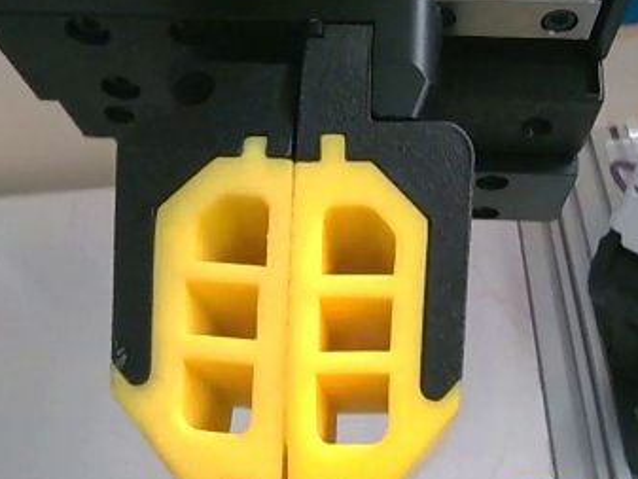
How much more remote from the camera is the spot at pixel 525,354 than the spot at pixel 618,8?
50.1 centimeters
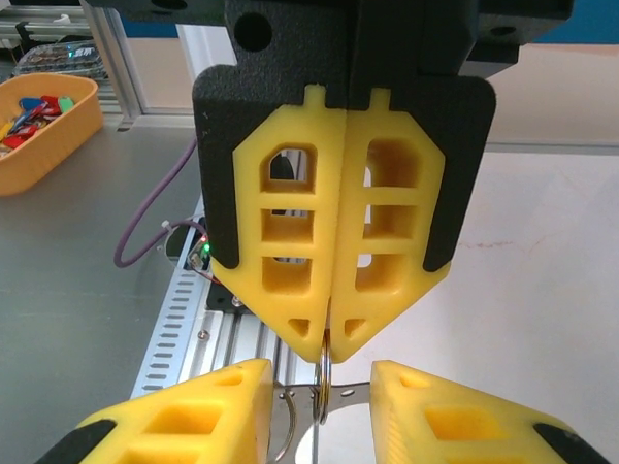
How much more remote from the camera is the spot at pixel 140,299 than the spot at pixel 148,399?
37.5 centimeters
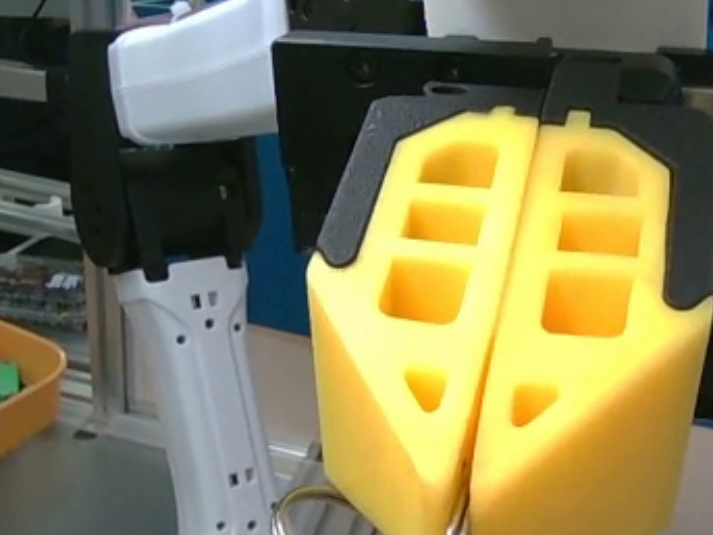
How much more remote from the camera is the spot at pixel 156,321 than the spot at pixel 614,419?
37.7 centimeters
